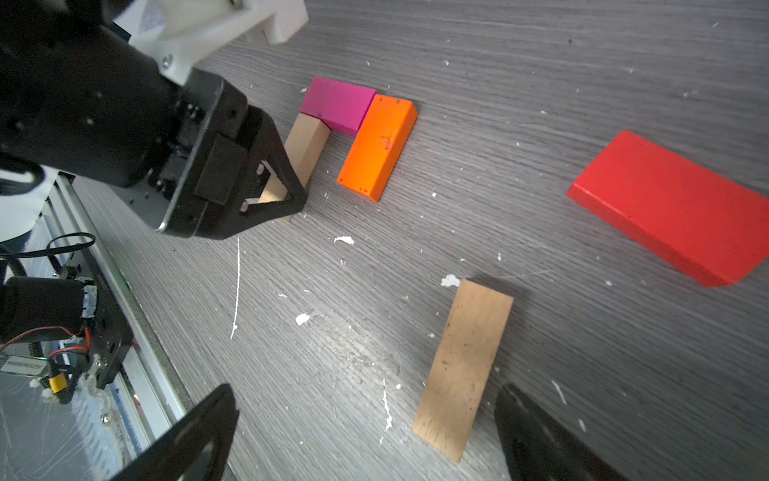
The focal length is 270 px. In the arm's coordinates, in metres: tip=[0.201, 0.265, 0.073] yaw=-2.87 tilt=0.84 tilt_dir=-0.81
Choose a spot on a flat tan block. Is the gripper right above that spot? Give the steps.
Flat tan block: pixel (461, 371)
Spot straight below the gripper: (424, 368)
Error right in the picture ≈ 0.022 m
Error up in the picture ≈ 0.002 m
Picture right, in the arm's axes = (cos(yaw), sin(yaw)) = (cos(-2.87), sin(-2.87)) = (-0.963, -0.268)
Picture up, in the arm's axes = (-sin(yaw), cos(yaw)) = (0.268, -0.963)
Move = error right × picture right + error up × picture up = 0.022 × (-0.963, -0.268) + 0.002 × (0.268, -0.963) = (-0.021, -0.008) m
New position = tip + move = (0.201, 0.265) + (-0.021, -0.008) = (0.180, 0.257) m
Distance to move = √((-0.021)² + (-0.008)²) = 0.022 m
Lined up (within 0.02 m)? 0.022 ≥ 0.02, so no
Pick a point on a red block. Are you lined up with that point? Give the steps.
Red block: pixel (673, 209)
Spot straight below the gripper: (424, 368)
Error right in the picture ≈ 0.107 m
Error up in the picture ≈ 0.063 m
Picture right, in the arm's axes = (cos(yaw), sin(yaw)) = (cos(-2.87), sin(-2.87)) = (-0.963, -0.268)
Picture up, in the arm's axes = (-sin(yaw), cos(yaw)) = (0.268, -0.963)
Move = error right × picture right + error up × picture up = 0.107 × (-0.963, -0.268) + 0.063 × (0.268, -0.963) = (-0.086, -0.089) m
New position = tip + move = (0.201, 0.265) + (-0.086, -0.089) = (0.115, 0.176) m
Distance to move = √((-0.086)² + (-0.089)²) = 0.124 m
Lined up (within 0.02 m)? 0.124 ≥ 0.02, so no
